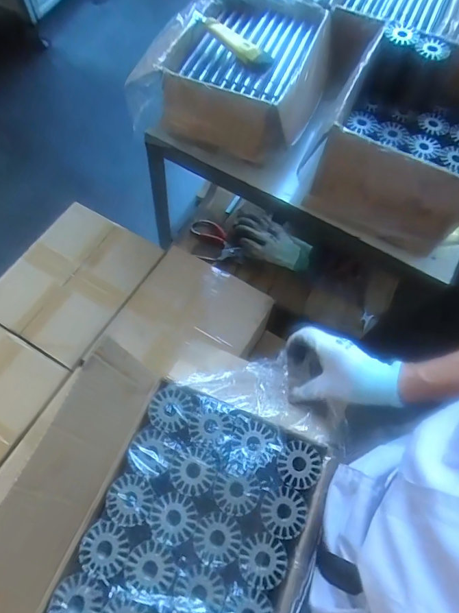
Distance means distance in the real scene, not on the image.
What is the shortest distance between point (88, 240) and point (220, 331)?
0.997 feet

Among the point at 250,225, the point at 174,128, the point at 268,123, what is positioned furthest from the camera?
the point at 250,225

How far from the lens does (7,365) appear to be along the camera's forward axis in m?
0.67

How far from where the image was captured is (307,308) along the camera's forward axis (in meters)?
1.02

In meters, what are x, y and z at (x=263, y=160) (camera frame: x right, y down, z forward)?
(0.057, -0.246, 0.688)

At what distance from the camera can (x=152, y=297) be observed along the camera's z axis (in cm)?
73.6

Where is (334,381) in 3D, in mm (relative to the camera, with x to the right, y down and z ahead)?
(130, 93, 512)

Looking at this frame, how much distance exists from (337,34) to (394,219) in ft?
1.07

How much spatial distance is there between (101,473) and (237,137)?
1.709ft

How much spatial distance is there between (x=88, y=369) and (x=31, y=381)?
309 millimetres

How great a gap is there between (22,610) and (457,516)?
15.79 inches

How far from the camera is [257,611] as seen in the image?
1.407ft

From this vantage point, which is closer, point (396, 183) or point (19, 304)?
point (396, 183)

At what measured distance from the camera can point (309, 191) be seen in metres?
0.64

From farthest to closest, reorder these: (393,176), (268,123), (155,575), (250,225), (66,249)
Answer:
1. (250,225)
2. (66,249)
3. (268,123)
4. (393,176)
5. (155,575)

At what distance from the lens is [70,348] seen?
0.69 m

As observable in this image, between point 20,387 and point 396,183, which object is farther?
point 20,387

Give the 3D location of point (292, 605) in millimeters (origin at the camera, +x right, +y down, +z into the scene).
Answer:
(67, 315, 437)

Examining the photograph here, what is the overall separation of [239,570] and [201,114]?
62.1 centimetres

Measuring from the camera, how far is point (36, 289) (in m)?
0.73

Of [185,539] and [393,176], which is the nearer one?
[185,539]

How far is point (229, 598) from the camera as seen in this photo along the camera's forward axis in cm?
43.1

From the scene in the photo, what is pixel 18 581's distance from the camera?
1.272 feet
